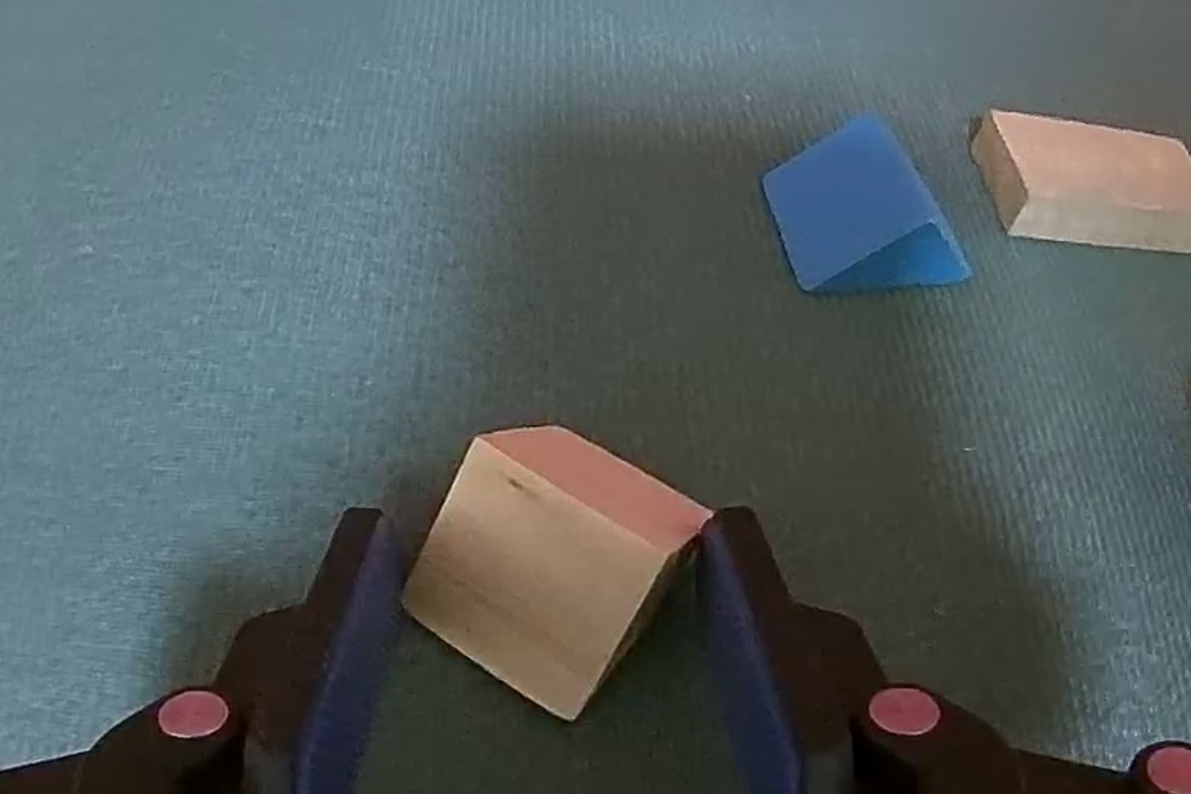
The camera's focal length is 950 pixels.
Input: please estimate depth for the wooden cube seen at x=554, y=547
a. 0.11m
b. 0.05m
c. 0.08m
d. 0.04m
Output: a
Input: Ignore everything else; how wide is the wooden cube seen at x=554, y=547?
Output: 0.03m
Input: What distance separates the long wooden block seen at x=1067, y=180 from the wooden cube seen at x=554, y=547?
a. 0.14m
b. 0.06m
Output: a
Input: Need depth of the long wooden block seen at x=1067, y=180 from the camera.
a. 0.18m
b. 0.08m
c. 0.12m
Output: a
